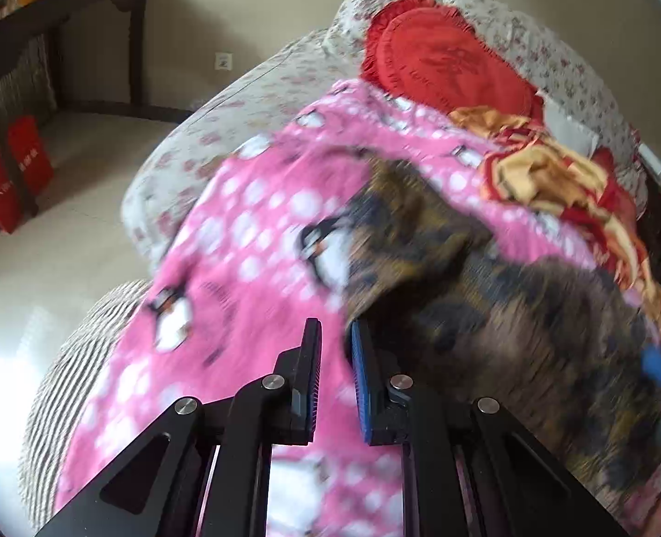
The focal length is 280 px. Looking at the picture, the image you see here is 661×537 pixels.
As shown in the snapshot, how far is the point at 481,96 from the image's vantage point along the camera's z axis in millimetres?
441

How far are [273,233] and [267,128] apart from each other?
20.3 cm

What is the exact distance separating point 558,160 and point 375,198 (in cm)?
27.8

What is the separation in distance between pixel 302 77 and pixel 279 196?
39.3 centimetres

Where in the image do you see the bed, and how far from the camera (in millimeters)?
(264,98), 355 millimeters

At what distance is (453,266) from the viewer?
0.16 metres

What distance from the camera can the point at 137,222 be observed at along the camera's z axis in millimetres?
237

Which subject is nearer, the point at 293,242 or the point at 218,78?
the point at 293,242

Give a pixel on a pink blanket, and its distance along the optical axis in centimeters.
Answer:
[246,236], 17.3 centimeters

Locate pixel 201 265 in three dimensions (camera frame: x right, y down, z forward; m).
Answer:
(-0.084, -0.001, 0.171)

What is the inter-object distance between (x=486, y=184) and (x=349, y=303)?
0.21 m

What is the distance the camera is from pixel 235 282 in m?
0.17

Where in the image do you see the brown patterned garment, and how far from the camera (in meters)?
[500,319], 0.152 meters

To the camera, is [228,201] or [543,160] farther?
[543,160]

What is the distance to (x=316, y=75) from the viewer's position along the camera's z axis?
1.465ft

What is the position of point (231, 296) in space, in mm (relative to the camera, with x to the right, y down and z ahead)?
(-60, 17, 165)

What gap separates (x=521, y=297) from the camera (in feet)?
0.50

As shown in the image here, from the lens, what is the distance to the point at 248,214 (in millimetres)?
174

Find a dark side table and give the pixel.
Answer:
(61, 15)

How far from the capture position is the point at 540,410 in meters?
0.12

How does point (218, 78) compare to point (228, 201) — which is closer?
point (228, 201)
